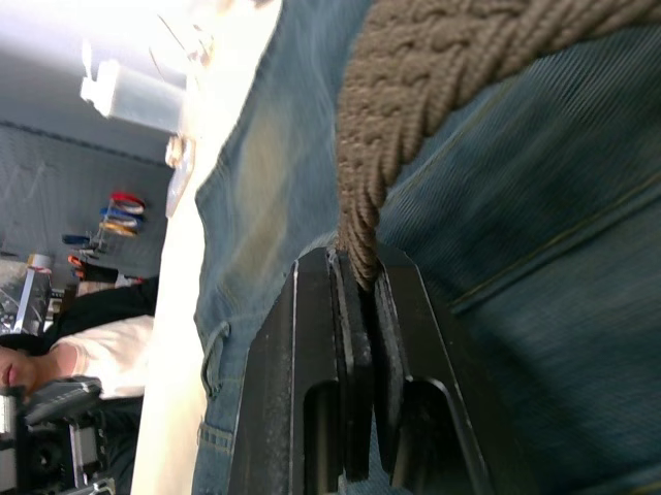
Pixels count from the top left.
If you measured straight from the surface at (576, 283) to the braided strap at pixel (435, 73) with a ruler, what would you get? (Unit: cm) Number only. -> 5.4
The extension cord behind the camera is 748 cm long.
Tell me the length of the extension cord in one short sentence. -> The extension cord is 748 cm long.
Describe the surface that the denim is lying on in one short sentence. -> The denim is lying on a pale, white-looking tabletop.
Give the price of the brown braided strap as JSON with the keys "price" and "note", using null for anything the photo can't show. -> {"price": null, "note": "The price can't be told from the photo."}
Range to the surface at (514, 366)? (Unit: cm) Number only. -> 8.8
the surface at (360, 215) further than 4 cm from cam -> yep
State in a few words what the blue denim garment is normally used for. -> Being worn as clothing
Is the braided strap at pixel (435, 73) nearer the camera than the surface at (558, 106) is? -> yep
